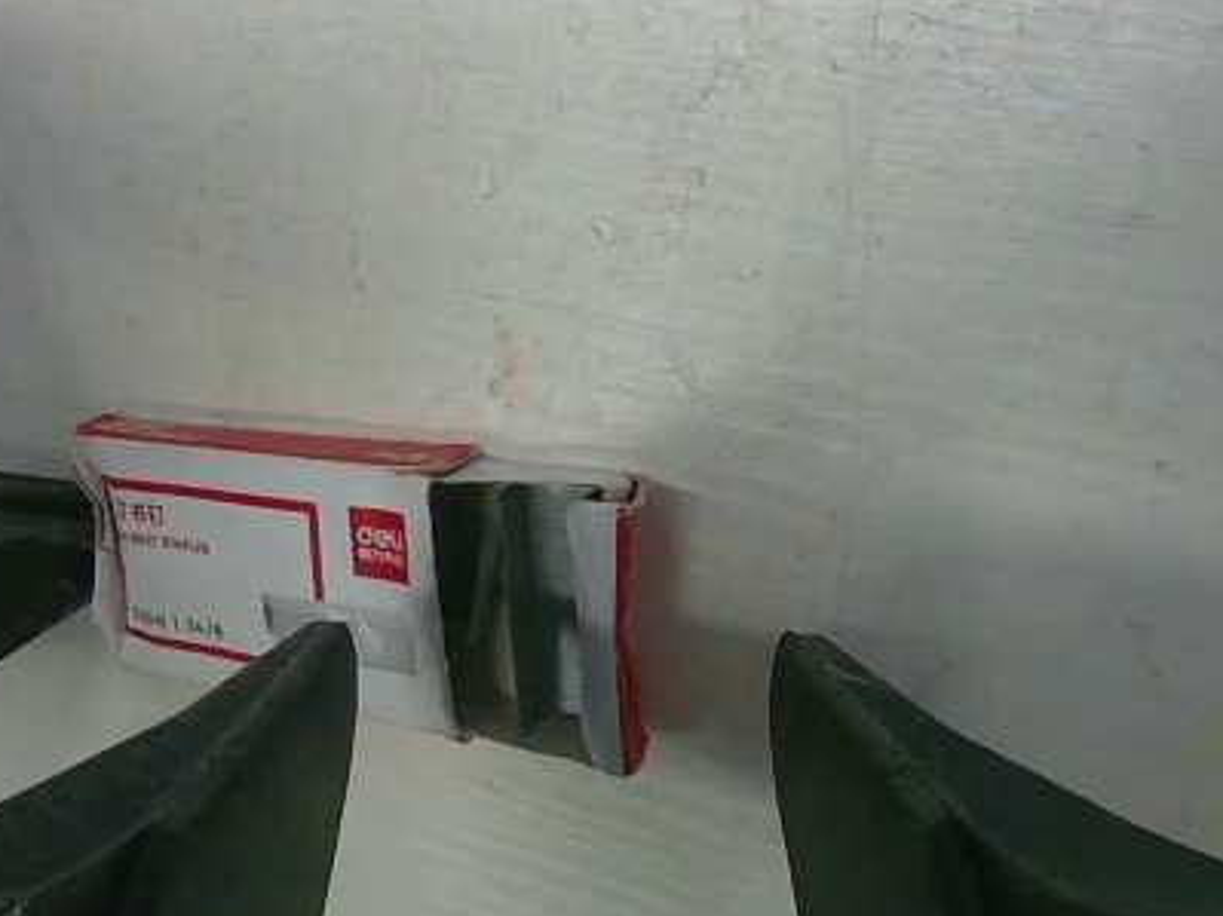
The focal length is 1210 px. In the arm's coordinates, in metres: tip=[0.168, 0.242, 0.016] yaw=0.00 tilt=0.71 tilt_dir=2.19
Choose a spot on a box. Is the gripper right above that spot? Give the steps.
Box: pixel (473, 568)
Spot straight below the gripper: (584, 634)
Offset right in the picture ~ -0.016 m
Offset up in the picture ~ 0.006 m
Picture right, in the arm's axes = (cos(yaw), sin(yaw)) = (cos(0.00), sin(0.00)) = (1.000, 0.000)
Picture up, in the arm's axes = (-sin(yaw), cos(yaw)) = (0.000, 1.000)
Move = offset right * picture right + offset up * picture up = -0.016 * (1.000, 0.000) + 0.006 * (0.000, 1.000) = (-0.016, 0.006) m
Target = tip + move = (0.168, 0.242) + (-0.016, 0.006) = (0.152, 0.248) m
Length of the move = sqrt((-0.016)**2 + 0.006**2) = 0.017 m
Lined up (within 0.02 m)? 0.017 < 0.02, so yes
